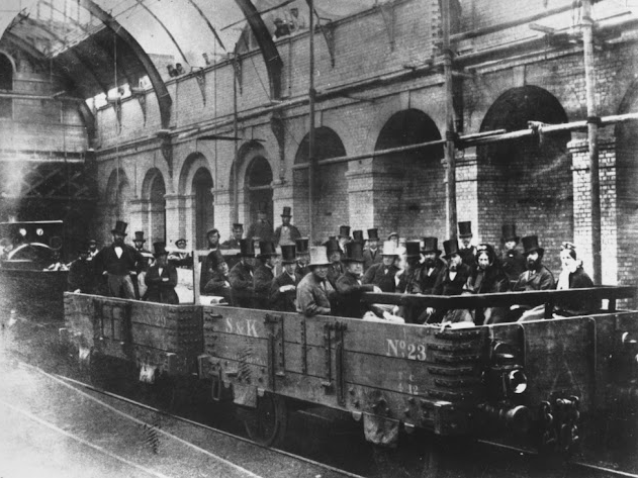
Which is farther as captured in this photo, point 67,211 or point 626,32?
point 67,211

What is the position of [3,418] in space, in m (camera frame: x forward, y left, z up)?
(6.82, 3.03, -1.73)

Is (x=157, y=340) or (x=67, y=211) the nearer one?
(x=157, y=340)

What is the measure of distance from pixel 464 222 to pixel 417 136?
4.90m

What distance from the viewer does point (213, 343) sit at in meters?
7.49

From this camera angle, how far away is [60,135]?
1322cm

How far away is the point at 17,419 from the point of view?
306 inches

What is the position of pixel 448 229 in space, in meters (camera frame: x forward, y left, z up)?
(12.26, -2.24, 0.16)

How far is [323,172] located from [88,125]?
5122 mm

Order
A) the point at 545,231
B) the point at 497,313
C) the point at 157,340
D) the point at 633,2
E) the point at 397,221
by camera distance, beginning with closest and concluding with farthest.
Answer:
the point at 633,2
the point at 497,313
the point at 157,340
the point at 545,231
the point at 397,221

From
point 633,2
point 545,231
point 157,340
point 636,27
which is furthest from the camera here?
point 545,231

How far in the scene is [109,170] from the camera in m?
16.2

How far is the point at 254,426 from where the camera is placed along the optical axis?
24.0ft

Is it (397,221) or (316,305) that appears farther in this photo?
(397,221)

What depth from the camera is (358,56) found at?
1423 cm

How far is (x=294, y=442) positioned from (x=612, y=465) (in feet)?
9.95

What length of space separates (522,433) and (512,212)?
8.44 meters

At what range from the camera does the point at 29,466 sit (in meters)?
5.94

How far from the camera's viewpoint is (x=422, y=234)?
14.4 meters

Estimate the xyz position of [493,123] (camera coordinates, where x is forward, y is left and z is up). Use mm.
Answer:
(12779, -3152, 2077)

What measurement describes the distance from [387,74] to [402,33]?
2.63 ft

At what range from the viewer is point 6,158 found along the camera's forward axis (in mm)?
11996

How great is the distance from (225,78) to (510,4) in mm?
7322
